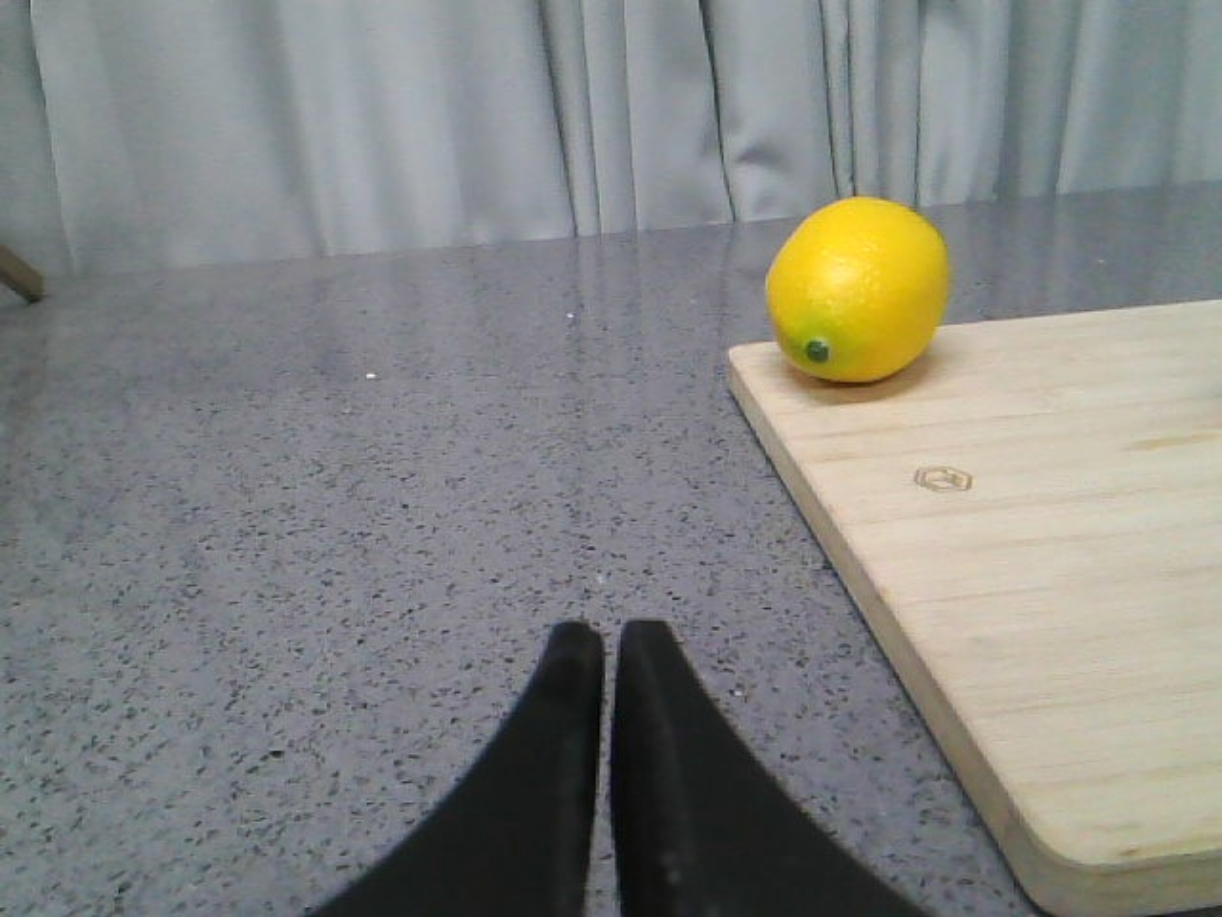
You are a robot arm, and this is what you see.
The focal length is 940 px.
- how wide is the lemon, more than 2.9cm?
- Yes
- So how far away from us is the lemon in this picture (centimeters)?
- Approximately 33.2cm.
